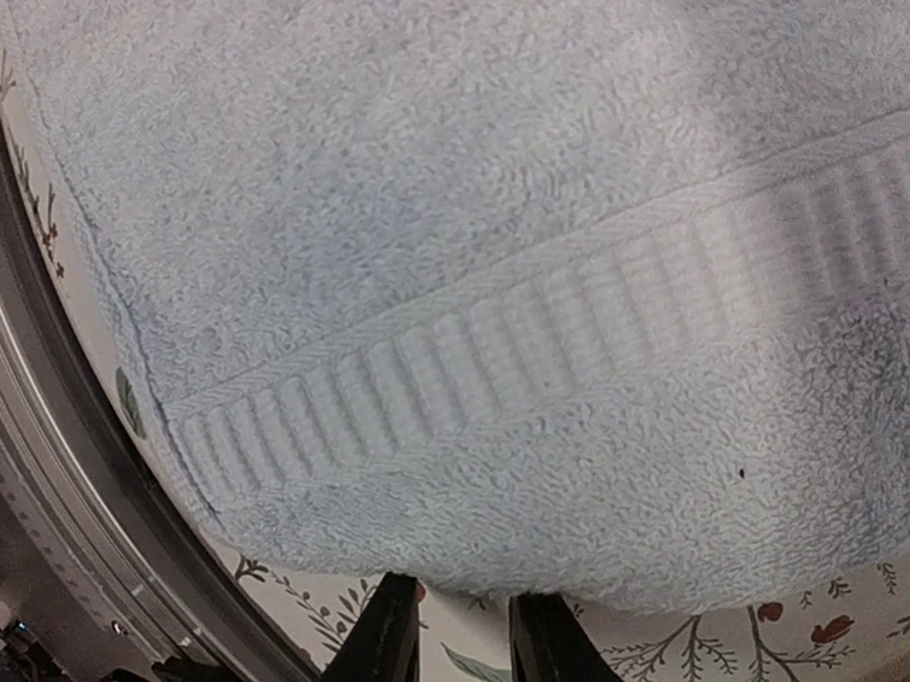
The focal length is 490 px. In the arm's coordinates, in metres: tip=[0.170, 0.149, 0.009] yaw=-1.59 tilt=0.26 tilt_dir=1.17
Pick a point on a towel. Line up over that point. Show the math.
Towel: pixel (509, 297)
Where the gripper would land: (465, 580)
Error right in the picture: about 0.008 m
Error up in the picture: about 0.062 m
Picture right, in the arm's axes = (cos(yaw), sin(yaw)) = (cos(-1.59), sin(-1.59)) = (-0.019, -1.000)
Picture up, in the arm's axes = (-sin(yaw), cos(yaw)) = (1.000, -0.019)
Move = error right * picture right + error up * picture up = 0.008 * (-0.019, -1.000) + 0.062 * (1.000, -0.019) = (0.062, -0.009) m
Target = tip + move = (0.170, 0.149) + (0.062, -0.009) = (0.232, 0.140) m
Length of the move = sqrt(0.062^2 + (-0.009)^2) = 0.063 m
Lined up before moving (within 0.02 m)? 0.063 >= 0.02, so no
